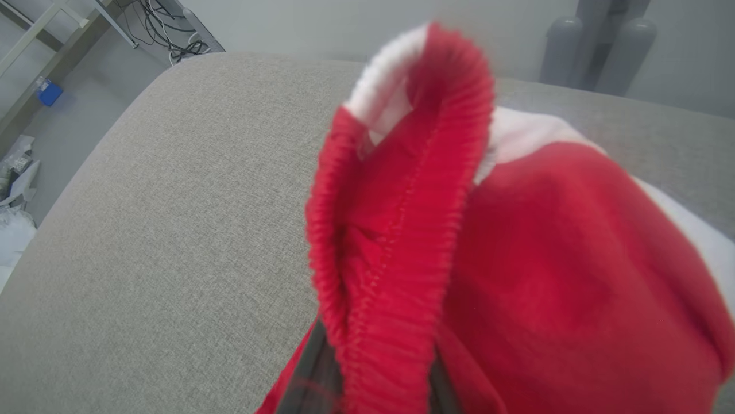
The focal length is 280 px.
**Question:** Along the viewing direction, how far away is the surface at <208, 115> in centimetres? Reply in plain English.
**Answer:** 27.4 cm or so.

**Question:** State how much farther from the camera the surface at <56, 45> is than the surface at <77, 280>. Measure in centimetres. Reply in plain English.
**Answer:** By about 119.3 cm.

**Question:** Distance, the surface at <151, 235> to the surface at <56, 45> in centimetres? Reply in plain English.
**Answer:** Close to 218.2 cm.

**Question:** If you measured from the camera, would the surface at <151, 235> or the surface at <50, 52> be closer? Reply in plain English.
**Answer:** It looks like the surface at <151, 235> is nearer.

